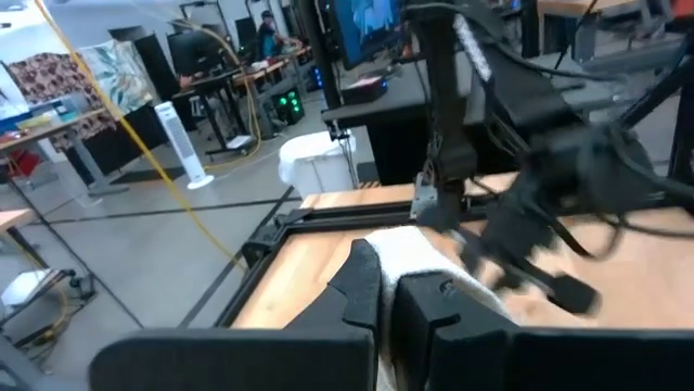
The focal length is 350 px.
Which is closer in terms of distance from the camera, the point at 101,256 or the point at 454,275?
the point at 454,275

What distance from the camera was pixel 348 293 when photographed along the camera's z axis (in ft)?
0.231

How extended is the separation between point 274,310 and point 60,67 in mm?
5354

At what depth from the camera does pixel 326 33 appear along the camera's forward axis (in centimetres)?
107.6

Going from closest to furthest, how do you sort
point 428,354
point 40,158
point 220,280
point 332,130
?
point 428,354 → point 332,130 → point 220,280 → point 40,158

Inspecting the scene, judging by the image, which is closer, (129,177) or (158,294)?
(158,294)

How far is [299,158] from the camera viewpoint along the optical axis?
7.145 feet

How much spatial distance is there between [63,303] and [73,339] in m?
0.412

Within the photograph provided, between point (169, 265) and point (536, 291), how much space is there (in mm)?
2743

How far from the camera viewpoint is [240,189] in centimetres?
372.6

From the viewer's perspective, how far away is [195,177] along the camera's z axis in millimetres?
4185

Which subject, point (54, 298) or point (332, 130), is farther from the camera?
point (54, 298)

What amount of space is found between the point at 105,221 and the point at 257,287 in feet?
13.286

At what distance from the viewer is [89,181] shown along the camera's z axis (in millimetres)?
5007

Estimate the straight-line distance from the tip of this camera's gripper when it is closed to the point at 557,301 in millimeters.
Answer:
307

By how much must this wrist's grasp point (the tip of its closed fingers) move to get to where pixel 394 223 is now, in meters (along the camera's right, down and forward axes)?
(0.083, 0.030, 0.629)

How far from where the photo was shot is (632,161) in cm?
29.2

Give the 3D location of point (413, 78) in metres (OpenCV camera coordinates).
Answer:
(0.229, -0.433, 1.256)

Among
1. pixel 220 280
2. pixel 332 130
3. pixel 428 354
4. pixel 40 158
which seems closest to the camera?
pixel 428 354

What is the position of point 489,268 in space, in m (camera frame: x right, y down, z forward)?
(0.146, 0.072, 0.365)

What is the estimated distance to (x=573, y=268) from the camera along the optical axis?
0.522 m

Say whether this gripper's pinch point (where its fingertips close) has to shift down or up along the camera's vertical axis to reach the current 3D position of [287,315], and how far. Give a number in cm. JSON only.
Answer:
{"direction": "down", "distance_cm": 17.6}

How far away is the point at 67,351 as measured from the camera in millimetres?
2066

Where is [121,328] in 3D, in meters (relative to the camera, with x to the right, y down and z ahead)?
(-1.393, 0.786, 2.127)

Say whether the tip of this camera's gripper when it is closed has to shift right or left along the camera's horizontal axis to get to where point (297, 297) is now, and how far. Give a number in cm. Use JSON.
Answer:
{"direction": "left", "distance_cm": 10.3}

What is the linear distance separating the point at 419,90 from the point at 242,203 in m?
2.591

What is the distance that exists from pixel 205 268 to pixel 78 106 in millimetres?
3246
